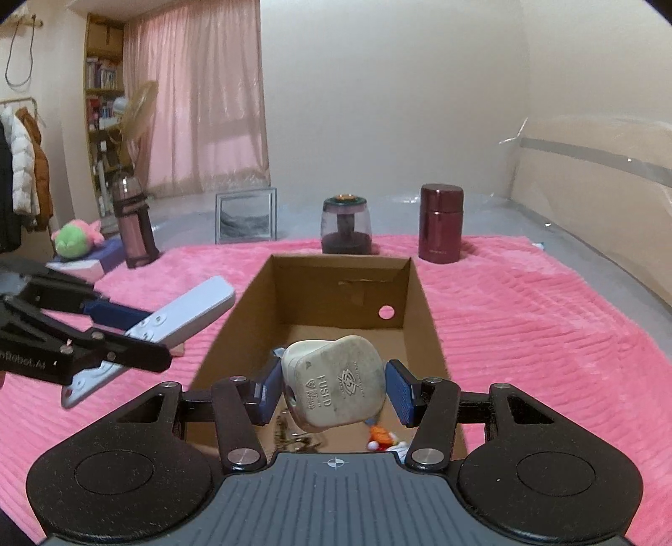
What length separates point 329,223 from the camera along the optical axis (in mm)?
741

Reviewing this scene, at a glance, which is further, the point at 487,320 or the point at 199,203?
the point at 199,203

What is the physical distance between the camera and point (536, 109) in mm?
1060

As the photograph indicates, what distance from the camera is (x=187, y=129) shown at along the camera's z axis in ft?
6.437

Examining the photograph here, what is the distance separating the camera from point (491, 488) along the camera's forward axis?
4.3 cm

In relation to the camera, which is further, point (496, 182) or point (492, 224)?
point (496, 182)

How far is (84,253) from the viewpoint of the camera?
2.702 ft

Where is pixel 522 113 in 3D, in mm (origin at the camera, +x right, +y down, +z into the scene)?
(938, -878, 1174)

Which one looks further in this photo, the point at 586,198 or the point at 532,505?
the point at 586,198

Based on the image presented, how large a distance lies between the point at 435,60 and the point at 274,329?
4.666 feet

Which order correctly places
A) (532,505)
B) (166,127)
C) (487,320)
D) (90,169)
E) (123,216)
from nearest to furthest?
1. (532,505)
2. (487,320)
3. (123,216)
4. (90,169)
5. (166,127)

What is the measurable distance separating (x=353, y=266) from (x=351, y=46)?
1275mm

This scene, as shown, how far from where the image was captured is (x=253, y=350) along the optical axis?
380 mm

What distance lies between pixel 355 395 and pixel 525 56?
1.791 metres

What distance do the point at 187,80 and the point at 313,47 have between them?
1.264 meters

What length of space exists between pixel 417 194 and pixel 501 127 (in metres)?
0.576

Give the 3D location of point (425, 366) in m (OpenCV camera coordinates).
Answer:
(0.098, 0.081, 0.318)

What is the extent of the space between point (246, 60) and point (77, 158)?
1.368 meters

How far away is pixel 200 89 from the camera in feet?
5.956

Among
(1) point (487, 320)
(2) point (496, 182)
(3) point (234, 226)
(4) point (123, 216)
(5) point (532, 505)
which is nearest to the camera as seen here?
(5) point (532, 505)

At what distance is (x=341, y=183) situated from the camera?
1431 millimetres

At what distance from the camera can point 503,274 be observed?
646 mm

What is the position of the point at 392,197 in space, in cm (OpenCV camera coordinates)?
(27.9, -43.7, 142.5)
